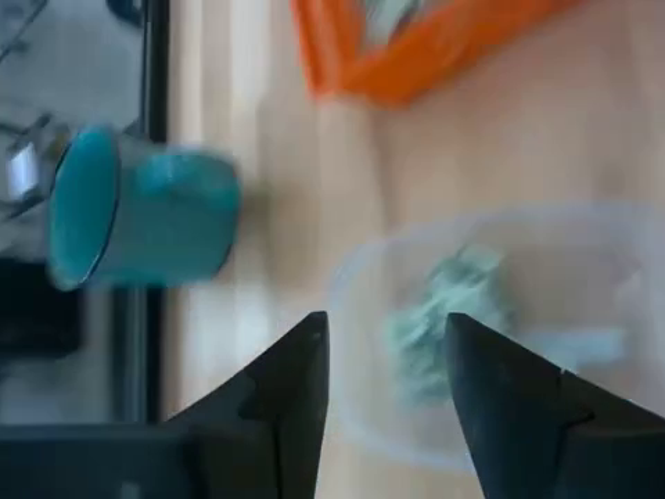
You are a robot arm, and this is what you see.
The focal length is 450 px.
Q1. Pushing the teal cup from its left side in the image, would it travel toward the middle or the edge of the photo?
A1. the middle

Q2. In a 1x2 grid whose cells are indexed by increasing x, which cell contains the teal cup, column 1 or column 0?
A2. column 0

